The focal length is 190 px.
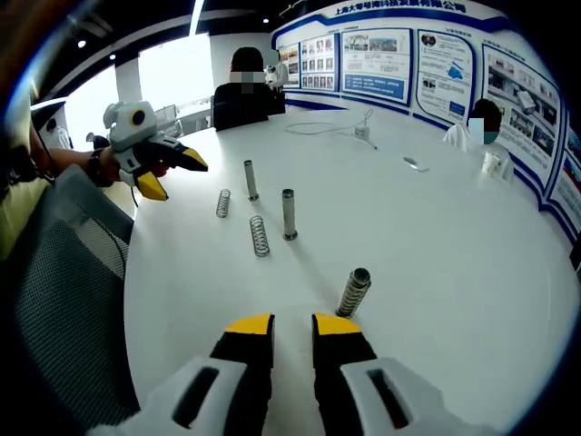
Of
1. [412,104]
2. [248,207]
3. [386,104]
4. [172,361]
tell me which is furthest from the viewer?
[386,104]

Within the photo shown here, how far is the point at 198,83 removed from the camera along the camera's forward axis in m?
3.004

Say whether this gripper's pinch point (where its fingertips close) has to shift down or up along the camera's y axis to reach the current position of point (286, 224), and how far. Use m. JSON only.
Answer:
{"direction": "up", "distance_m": 0.062}

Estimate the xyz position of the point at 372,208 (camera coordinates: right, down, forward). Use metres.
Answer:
(0.110, -0.023, 0.250)

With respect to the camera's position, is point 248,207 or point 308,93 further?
point 308,93

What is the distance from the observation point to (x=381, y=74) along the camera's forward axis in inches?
64.48

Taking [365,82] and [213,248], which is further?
[365,82]

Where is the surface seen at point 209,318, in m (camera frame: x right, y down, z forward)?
(-0.074, 0.082, 0.142)

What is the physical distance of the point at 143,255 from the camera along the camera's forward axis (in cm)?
19.3

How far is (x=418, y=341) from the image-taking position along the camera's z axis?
115 mm

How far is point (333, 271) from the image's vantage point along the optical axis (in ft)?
0.586

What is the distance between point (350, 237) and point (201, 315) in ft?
0.575

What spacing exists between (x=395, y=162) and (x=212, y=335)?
45.9 cm

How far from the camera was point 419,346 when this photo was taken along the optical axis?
111 millimetres

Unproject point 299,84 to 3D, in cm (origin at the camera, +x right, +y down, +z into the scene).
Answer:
(11.3, -285.3, 312.2)

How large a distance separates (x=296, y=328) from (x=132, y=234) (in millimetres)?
279

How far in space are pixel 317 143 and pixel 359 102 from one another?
2.476m

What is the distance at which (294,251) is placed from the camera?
0.652 ft

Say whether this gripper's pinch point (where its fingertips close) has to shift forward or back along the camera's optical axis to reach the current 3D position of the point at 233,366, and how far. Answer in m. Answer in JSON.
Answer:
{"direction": "back", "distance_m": 0.068}

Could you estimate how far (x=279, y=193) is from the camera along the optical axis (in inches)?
11.06

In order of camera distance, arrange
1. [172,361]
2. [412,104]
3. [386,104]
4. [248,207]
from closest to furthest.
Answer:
[172,361] < [248,207] < [412,104] < [386,104]

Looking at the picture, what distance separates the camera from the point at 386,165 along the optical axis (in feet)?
1.182

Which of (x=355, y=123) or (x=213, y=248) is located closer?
(x=213, y=248)

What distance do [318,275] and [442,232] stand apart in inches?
7.59

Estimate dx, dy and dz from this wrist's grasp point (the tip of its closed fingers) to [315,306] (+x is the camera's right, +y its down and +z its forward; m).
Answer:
(0.015, 0.008, 0.026)

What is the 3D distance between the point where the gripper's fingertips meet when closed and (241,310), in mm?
56

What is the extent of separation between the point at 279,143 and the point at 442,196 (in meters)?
0.396
